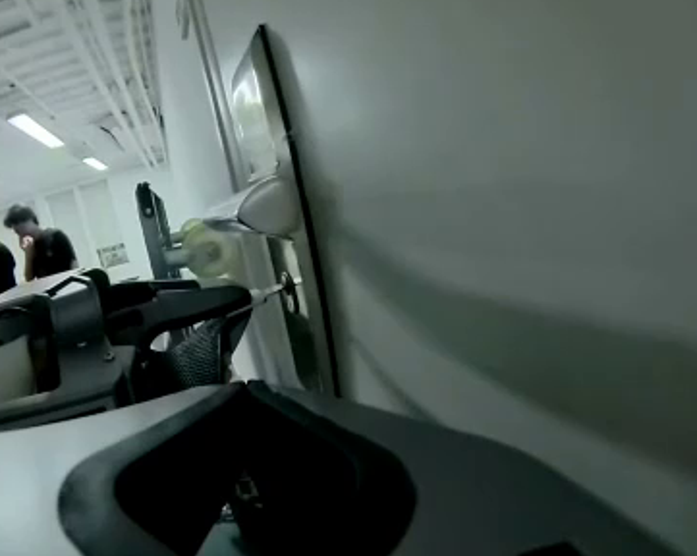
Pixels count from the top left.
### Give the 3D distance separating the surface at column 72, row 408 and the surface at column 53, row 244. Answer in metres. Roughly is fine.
2.33

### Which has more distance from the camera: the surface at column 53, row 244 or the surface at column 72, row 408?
surface at column 53, row 244

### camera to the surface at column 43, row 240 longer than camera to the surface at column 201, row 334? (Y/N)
Y

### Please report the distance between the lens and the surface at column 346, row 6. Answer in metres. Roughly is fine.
0.10

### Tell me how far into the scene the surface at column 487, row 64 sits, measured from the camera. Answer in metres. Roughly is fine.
0.07

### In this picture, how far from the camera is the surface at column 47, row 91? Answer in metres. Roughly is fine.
1.31

